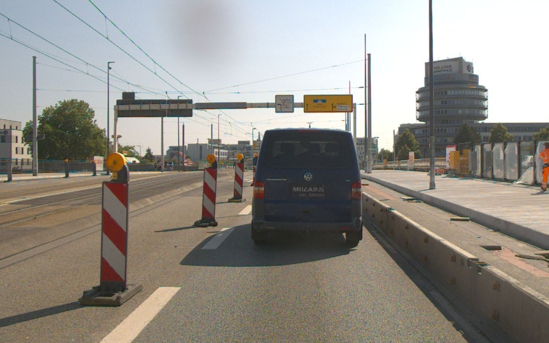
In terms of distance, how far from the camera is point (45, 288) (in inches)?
285

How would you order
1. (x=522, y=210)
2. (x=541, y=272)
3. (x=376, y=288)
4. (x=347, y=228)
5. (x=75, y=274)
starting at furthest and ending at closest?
(x=522, y=210)
(x=347, y=228)
(x=541, y=272)
(x=75, y=274)
(x=376, y=288)

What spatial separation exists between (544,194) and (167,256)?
14216mm

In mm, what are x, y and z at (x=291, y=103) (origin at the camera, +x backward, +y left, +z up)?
(-74049, -1997, 7747)

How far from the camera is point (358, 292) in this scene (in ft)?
23.2

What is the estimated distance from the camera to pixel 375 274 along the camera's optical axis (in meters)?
8.18

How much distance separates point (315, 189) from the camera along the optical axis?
9853 millimetres

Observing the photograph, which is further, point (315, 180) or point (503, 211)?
point (503, 211)

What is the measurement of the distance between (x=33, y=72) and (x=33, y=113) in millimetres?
3302

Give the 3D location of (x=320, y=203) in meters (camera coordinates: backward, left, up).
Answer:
(-9.81, -0.73, -0.48)

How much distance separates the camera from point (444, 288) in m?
7.16

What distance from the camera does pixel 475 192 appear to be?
2197 centimetres

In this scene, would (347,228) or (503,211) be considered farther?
(503,211)

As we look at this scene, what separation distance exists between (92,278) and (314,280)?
2669 millimetres

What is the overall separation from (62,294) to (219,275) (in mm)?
1945

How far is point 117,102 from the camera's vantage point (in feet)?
251

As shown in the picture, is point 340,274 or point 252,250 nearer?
point 340,274

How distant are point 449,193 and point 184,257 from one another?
14.5 m

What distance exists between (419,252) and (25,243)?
241 inches

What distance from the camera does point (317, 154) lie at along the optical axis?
9848mm

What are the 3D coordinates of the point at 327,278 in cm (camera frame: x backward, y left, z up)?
(-785, -66, -128)

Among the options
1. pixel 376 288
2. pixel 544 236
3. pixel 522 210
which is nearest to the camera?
pixel 376 288

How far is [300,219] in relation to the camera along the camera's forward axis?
9.80 meters
